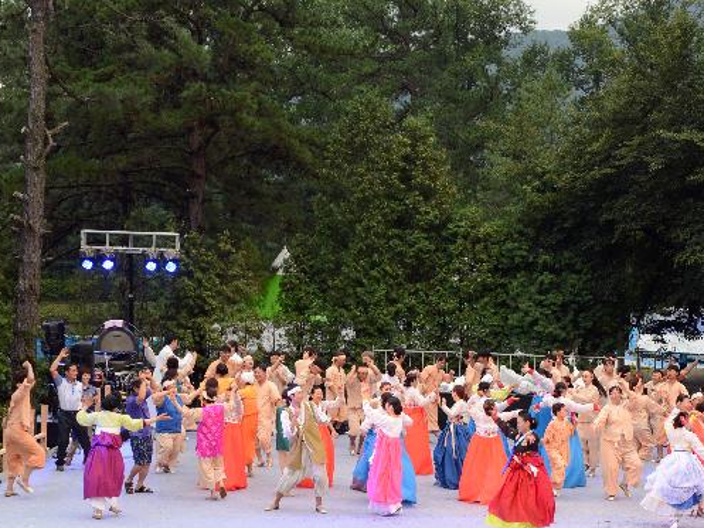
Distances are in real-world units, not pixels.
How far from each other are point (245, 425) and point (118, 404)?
1.65 meters

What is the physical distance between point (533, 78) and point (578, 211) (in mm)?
22947

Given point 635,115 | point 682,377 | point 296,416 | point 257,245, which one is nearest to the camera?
point 296,416

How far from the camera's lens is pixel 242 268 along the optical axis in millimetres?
31675

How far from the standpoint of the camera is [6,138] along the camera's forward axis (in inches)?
1289

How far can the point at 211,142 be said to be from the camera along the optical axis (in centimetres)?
3312

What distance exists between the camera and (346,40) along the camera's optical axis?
111ft

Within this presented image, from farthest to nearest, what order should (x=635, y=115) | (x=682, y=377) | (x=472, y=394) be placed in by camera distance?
(x=635, y=115), (x=682, y=377), (x=472, y=394)

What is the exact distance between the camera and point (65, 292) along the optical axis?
38688 mm

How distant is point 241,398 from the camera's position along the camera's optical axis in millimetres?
17520

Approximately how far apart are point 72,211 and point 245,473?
65.7 feet

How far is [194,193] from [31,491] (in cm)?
1659

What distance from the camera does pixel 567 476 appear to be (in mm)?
18303

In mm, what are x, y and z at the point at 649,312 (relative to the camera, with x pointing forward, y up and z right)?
(31101, -1101, 6825)

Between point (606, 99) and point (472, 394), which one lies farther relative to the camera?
point (606, 99)

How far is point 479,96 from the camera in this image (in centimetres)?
4911

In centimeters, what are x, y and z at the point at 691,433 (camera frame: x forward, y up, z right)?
(1504, -189, 379)

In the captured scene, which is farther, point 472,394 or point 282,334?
point 282,334

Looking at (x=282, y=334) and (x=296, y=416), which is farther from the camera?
(x=282, y=334)

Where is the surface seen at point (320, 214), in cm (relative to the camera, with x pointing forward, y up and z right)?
(3368, 121, -76)

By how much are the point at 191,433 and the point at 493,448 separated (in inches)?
324

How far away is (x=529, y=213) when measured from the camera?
31.4 m

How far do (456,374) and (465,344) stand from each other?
1279mm
